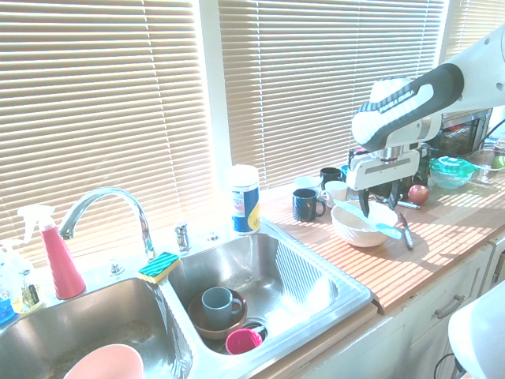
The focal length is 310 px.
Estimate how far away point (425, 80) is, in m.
0.475
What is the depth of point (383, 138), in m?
0.594
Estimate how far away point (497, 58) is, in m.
0.398
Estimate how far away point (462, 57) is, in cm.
43.9
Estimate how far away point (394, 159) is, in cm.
75.5
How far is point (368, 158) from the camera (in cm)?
75.4
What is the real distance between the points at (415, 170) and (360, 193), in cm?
15.4
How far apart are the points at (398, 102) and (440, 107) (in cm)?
7.2
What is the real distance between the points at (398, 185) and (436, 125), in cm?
23.4
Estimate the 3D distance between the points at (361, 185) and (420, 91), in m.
0.317
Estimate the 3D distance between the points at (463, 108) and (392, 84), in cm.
22.9
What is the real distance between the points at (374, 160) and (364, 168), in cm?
2.9
